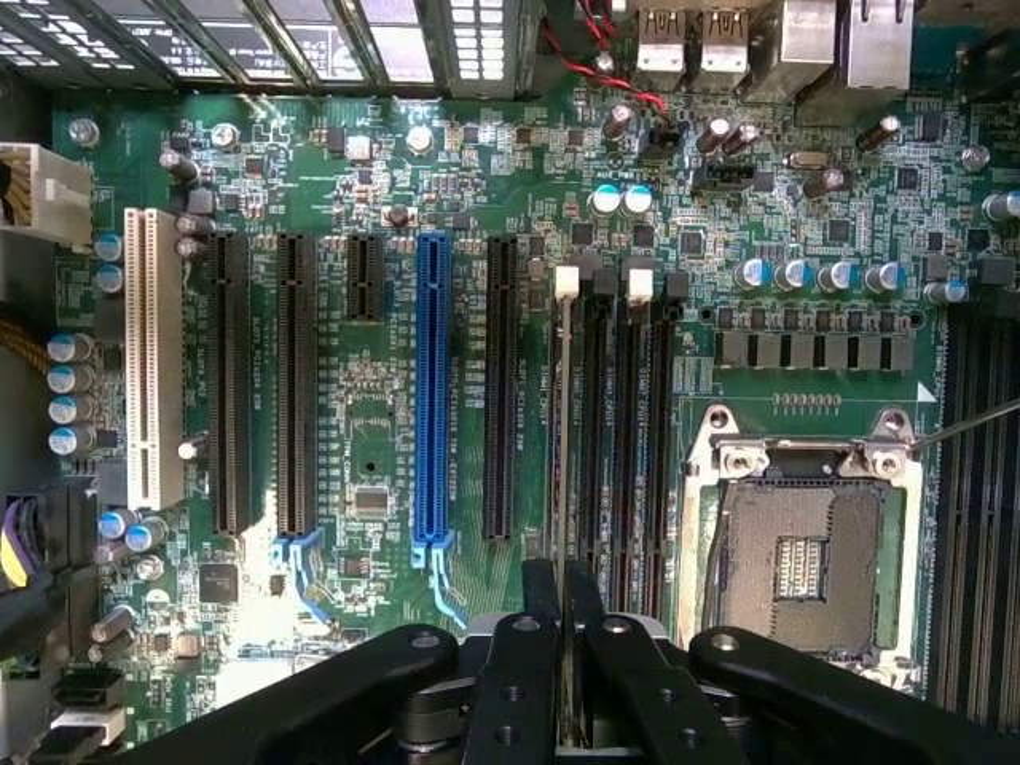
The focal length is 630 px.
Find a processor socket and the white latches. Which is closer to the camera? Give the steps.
Processor socket: at (797, 558), depth ≈ 19.5 cm
White latches: at (568, 284), depth ≈ 17.1 cm
Comparison: 17.1 < 19.5
Answer: white latches
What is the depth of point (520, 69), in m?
0.170
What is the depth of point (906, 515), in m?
0.196
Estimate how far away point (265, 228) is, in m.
0.189
